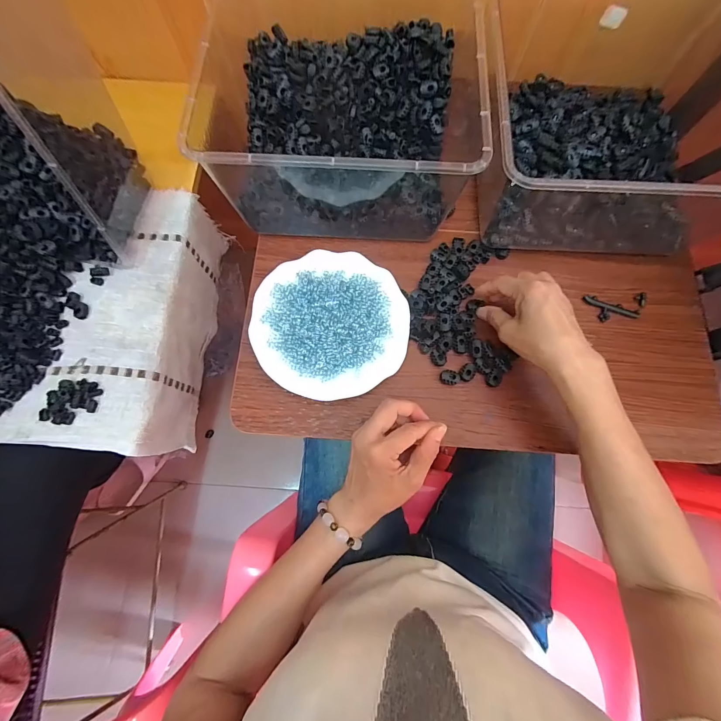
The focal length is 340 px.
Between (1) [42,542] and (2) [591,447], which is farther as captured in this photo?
(1) [42,542]

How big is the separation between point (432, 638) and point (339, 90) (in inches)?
22.87

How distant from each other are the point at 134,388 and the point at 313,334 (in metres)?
0.24

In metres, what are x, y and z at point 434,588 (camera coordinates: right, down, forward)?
(0.074, 0.229, 0.338)

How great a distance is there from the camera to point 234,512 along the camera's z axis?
0.90 m

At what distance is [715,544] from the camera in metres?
0.85

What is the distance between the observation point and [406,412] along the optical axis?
339 millimetres

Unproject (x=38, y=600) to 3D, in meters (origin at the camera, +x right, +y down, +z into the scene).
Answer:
(-0.440, 0.328, 0.461)

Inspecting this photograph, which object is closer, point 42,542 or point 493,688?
point 493,688

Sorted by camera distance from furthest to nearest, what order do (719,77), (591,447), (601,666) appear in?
(719,77) > (601,666) > (591,447)

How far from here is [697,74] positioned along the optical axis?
1.477 feet

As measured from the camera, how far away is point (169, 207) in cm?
49.3

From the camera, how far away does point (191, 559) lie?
2.638ft

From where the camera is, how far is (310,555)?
33.2 cm

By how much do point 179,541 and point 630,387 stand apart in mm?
916

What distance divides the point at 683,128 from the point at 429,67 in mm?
396

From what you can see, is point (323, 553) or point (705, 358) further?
point (705, 358)

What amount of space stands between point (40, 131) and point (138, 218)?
0.13m

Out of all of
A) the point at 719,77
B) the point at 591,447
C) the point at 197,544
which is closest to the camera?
the point at 591,447

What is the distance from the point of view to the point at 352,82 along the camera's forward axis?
429 millimetres

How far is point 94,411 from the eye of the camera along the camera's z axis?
0.41 m

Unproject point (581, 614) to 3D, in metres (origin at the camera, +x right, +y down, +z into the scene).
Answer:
(0.290, 0.333, 0.442)

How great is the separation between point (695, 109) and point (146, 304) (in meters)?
0.81
